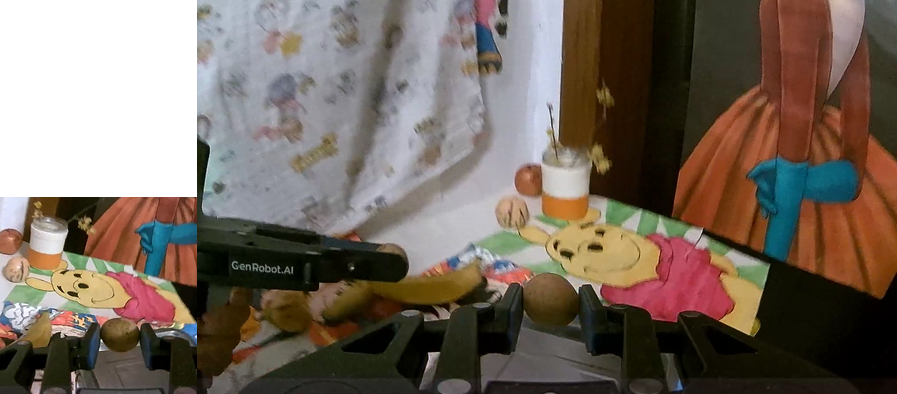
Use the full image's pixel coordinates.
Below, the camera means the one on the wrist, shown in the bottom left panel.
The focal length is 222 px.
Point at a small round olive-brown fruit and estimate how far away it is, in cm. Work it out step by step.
Location: (119, 334)
Edges: (120, 317), (120, 352)
Apparent size = 352 - 317 = 35 px
Actual size ≈ 2.5 cm
Depth = focal length · actual size / apparent size = 222 · 2.5 / 35 = 15.9 cm
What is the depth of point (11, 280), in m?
0.40
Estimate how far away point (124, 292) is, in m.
0.50
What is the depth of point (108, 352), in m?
0.32
